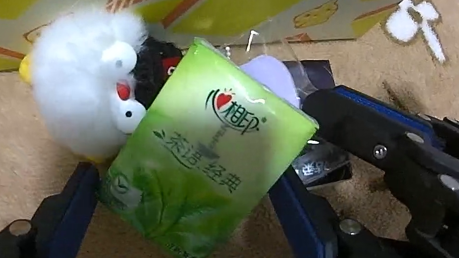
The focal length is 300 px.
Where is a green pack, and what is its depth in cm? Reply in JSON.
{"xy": [214, 139], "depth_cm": 9.7}
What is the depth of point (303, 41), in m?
0.175
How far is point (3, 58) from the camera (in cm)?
12.4
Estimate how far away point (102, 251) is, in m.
0.117
